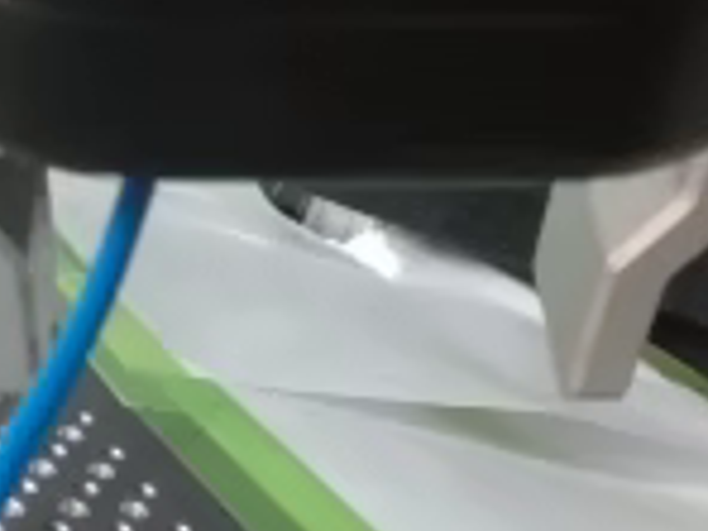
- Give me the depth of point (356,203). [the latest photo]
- About 915 millimetres
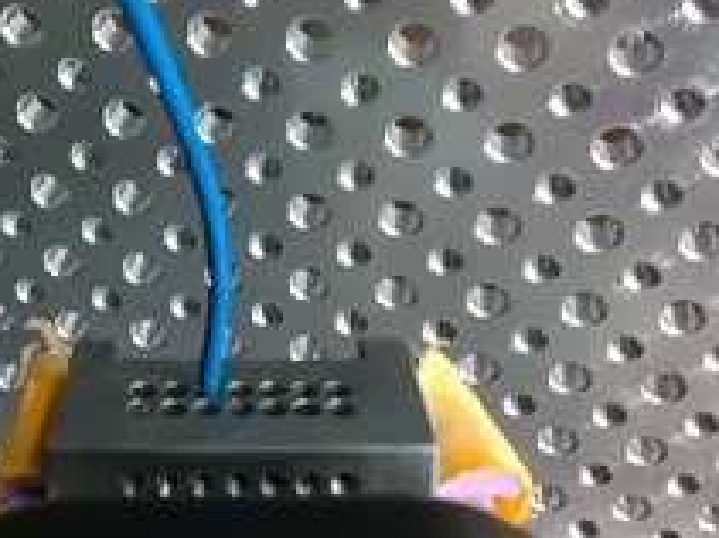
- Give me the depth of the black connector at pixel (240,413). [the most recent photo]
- About 111 millimetres
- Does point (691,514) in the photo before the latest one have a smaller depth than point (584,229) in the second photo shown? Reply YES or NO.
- NO
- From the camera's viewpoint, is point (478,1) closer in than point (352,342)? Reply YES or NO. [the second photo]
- YES
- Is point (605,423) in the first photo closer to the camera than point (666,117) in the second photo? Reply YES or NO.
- NO
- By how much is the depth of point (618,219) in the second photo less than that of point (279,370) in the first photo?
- 335 millimetres
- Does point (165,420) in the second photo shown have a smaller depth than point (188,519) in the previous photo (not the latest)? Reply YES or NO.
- YES
